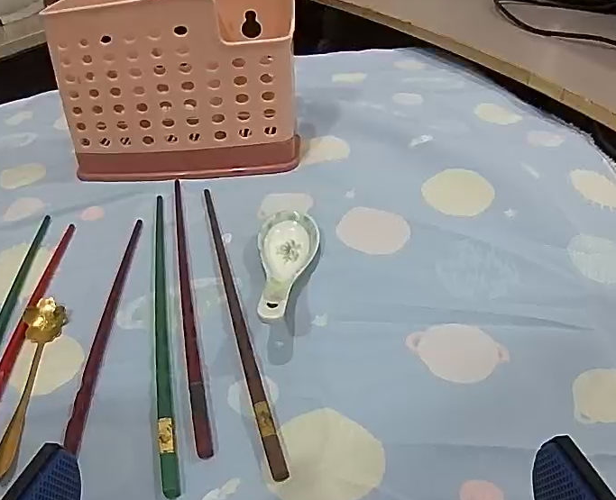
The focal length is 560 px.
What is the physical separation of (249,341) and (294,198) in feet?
0.46

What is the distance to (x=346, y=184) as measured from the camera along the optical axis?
16.17 inches

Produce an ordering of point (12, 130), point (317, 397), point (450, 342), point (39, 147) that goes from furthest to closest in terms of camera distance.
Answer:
point (12, 130)
point (39, 147)
point (450, 342)
point (317, 397)

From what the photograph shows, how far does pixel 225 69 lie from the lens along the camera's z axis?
38.1cm

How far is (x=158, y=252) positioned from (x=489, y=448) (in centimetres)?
23.2

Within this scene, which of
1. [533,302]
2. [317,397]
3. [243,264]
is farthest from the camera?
[243,264]

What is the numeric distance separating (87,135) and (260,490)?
0.32 meters

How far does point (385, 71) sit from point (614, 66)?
273 millimetres

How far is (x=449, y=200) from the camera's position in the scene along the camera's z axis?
0.39 metres

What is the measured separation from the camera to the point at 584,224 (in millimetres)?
366

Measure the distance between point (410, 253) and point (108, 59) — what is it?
255mm

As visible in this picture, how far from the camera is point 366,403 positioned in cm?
25.7

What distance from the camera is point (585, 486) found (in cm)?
8.5

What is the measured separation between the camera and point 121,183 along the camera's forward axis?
42.9 cm

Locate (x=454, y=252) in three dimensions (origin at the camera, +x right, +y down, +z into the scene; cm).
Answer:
(9.2, 0.1, 34.5)

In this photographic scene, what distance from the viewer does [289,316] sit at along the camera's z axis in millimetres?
305

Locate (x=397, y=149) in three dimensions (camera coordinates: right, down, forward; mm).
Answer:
(73, -83, 450)

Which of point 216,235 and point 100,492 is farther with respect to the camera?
point 216,235

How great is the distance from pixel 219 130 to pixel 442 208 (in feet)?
0.57

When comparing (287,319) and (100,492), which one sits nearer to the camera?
(100,492)

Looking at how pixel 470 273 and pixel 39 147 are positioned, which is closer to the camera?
pixel 470 273

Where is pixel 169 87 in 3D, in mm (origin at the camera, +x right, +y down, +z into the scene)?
(-100, -119, 388)

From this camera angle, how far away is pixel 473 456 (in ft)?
0.75
